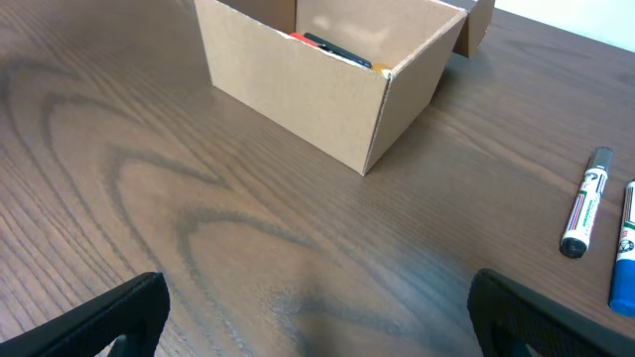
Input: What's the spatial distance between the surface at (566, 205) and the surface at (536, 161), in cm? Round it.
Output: Estimated: 5 cm.
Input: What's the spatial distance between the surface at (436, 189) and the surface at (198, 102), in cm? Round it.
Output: Estimated: 24 cm.
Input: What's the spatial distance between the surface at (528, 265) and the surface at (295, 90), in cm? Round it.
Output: Estimated: 22 cm.
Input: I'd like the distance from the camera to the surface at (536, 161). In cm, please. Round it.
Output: The depth is 30 cm.
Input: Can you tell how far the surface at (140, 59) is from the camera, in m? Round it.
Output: About 0.36 m.
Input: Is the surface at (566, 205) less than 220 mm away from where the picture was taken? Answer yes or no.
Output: No
